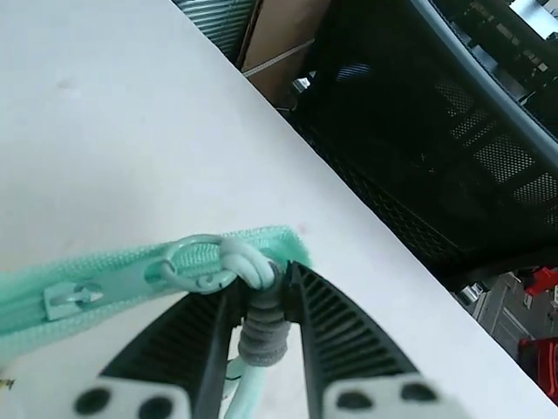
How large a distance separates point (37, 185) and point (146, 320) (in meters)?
0.144

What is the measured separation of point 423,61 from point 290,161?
0.184 m

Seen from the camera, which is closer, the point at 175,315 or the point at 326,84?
the point at 175,315

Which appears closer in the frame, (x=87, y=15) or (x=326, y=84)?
(x=87, y=15)

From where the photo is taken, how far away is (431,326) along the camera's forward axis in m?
0.445

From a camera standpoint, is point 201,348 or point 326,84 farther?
point 326,84

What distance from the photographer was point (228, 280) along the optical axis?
123mm

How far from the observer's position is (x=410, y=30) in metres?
0.420

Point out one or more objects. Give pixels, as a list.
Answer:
- zipper ring (196,263)
- dark mesh chair (453,148)

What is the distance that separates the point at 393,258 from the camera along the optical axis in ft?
1.533

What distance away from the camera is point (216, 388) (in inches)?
3.74

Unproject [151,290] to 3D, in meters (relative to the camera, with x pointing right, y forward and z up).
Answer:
(-0.044, 0.127, -0.026)

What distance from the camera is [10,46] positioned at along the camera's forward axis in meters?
0.372

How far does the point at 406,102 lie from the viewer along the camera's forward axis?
1.635ft

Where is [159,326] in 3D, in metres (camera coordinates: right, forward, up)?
(-0.033, 0.101, -0.030)

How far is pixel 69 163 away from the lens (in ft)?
1.136

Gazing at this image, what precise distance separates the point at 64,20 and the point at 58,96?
10.5 cm
